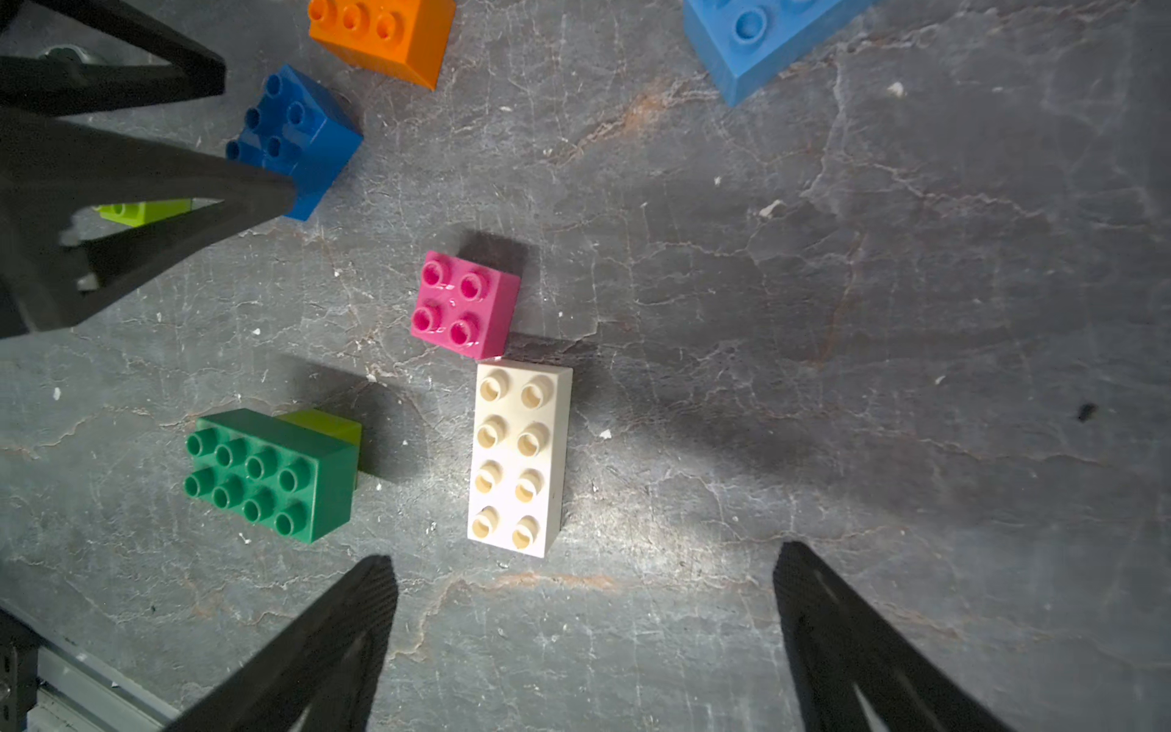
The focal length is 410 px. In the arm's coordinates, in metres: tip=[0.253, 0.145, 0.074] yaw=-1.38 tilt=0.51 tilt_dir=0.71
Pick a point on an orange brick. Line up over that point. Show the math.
Orange brick: pixel (388, 36)
Where the gripper would land: (624, 489)
Error right in the image ≈ -0.087 m
Error up in the image ≈ 0.160 m
Image right, in the arm's axes = (cos(yaw), sin(yaw)) = (cos(-1.38), sin(-1.38)) = (0.190, -0.982)
Image up, in the arm's axes = (-sin(yaw), cos(yaw)) = (0.982, 0.190)
Move = error right · image right + error up · image up = -0.087 · (0.190, -0.982) + 0.160 · (0.982, 0.190) = (0.141, 0.116) m
New position = tip + move = (0.253, 0.145) + (0.141, 0.116) = (0.394, 0.261) m
Distance to move = √(0.141² + 0.116²) = 0.183 m
Lined up before moving (within 0.02 m)? 0.183 ≥ 0.02, so no
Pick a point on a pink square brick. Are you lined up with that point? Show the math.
Pink square brick: pixel (465, 306)
Where the gripper would land: (624, 489)
Error right in the image ≈ -0.056 m
Error up in the image ≈ 0.065 m
Image right, in the arm's axes = (cos(yaw), sin(yaw)) = (cos(-1.38), sin(-1.38)) = (0.190, -0.982)
Image up, in the arm's axes = (-sin(yaw), cos(yaw)) = (0.982, 0.190)
Move = error right · image right + error up · image up = -0.056 · (0.190, -0.982) + 0.065 · (0.982, 0.190) = (0.053, 0.067) m
New position = tip + move = (0.253, 0.145) + (0.053, 0.067) = (0.306, 0.212) m
Distance to move = √(0.053² + 0.067²) = 0.085 m
Lined up (within 0.02 m)? 0.085 ≥ 0.02, so no
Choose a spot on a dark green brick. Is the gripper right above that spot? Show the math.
Dark green brick: pixel (274, 471)
Where the gripper would land: (624, 489)
Error right in the image ≈ -0.132 m
Error up in the image ≈ 0.005 m
Image right, in the arm's axes = (cos(yaw), sin(yaw)) = (cos(-1.38), sin(-1.38)) = (0.190, -0.982)
Image up, in the arm's axes = (-sin(yaw), cos(yaw)) = (0.982, 0.190)
Move = error right · image right + error up · image up = -0.132 · (0.190, -0.982) + 0.005 · (0.982, 0.190) = (-0.020, 0.131) m
New position = tip + move = (0.253, 0.145) + (-0.020, 0.131) = (0.233, 0.276) m
Distance to move = √((-0.020)² + 0.131²) = 0.133 m
Lined up (within 0.02 m)? 0.133 ≥ 0.02, so no
